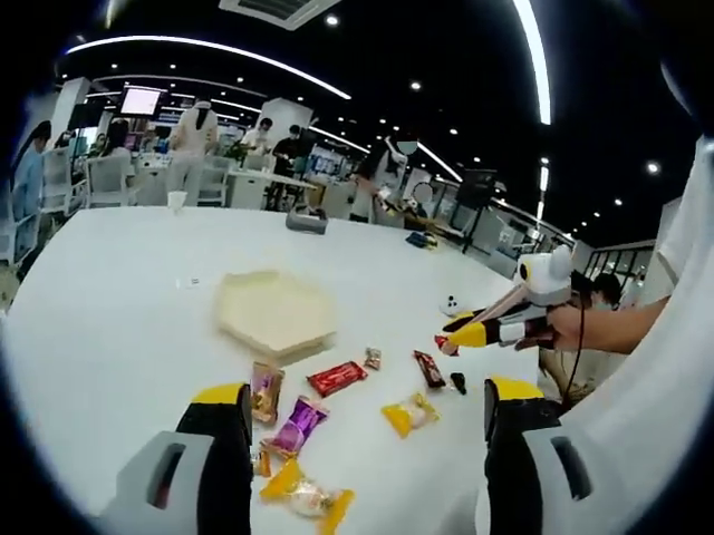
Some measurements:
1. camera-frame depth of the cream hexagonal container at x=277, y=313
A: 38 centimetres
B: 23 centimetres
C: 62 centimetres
A
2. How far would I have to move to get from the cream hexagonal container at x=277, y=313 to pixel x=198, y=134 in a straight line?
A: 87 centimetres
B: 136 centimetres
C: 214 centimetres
C
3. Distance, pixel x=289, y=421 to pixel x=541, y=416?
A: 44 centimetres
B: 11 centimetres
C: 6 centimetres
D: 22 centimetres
D
